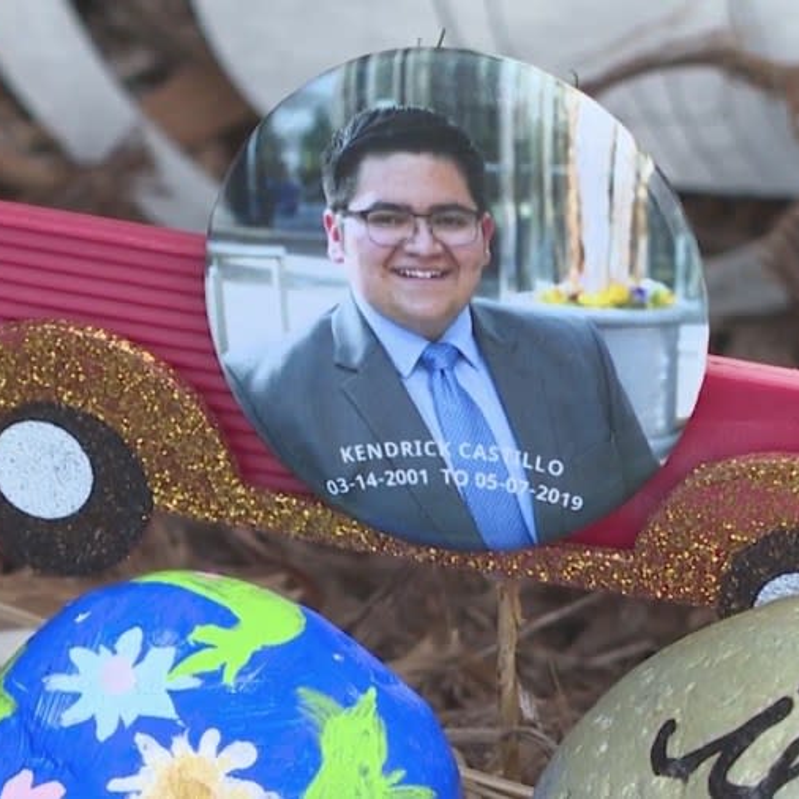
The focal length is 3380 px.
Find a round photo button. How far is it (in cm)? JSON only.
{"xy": [457, 299], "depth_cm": 46.5}
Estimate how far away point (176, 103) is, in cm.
71.2
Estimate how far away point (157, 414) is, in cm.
49.2
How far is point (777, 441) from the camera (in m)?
0.47
